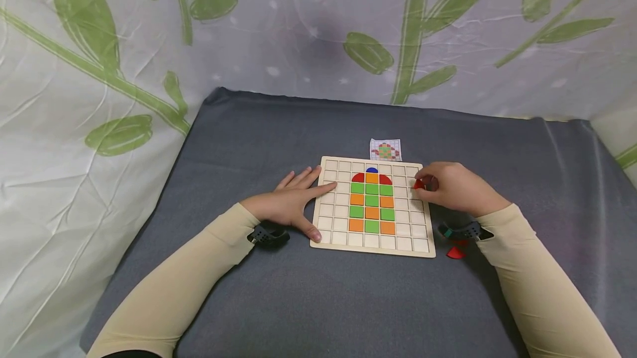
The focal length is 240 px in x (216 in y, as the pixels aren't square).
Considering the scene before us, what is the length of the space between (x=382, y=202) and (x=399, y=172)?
94 mm

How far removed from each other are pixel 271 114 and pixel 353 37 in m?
0.273

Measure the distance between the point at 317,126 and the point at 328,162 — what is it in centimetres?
12.3

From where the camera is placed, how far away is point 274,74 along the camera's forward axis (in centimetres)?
55.1

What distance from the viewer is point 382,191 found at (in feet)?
1.622

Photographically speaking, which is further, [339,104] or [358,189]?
[339,104]

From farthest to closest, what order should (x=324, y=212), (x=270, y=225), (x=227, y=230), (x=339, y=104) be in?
(x=339, y=104) > (x=324, y=212) > (x=270, y=225) > (x=227, y=230)

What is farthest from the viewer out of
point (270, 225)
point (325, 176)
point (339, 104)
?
point (339, 104)

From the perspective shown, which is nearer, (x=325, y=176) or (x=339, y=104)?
(x=325, y=176)

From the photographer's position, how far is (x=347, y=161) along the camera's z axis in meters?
0.537

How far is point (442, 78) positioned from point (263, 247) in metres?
0.539

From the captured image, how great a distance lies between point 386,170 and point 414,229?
14.9 centimetres

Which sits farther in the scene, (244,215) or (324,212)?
(324,212)

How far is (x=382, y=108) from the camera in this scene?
2.055 ft

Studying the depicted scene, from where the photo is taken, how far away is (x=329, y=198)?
1.586 ft

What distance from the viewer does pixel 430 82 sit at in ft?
1.788

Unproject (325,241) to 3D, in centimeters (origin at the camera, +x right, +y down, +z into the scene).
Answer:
(-0.1, 12.4, 43.6)

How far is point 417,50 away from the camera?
46.5cm

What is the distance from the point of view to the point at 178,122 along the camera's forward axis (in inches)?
19.66

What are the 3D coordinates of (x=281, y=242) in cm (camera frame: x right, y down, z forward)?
(-7.7, 12.2, 42.1)

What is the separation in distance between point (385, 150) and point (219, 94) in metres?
0.456

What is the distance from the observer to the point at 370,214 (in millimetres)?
462

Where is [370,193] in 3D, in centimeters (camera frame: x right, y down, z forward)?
(9.0, 3.1, 49.2)
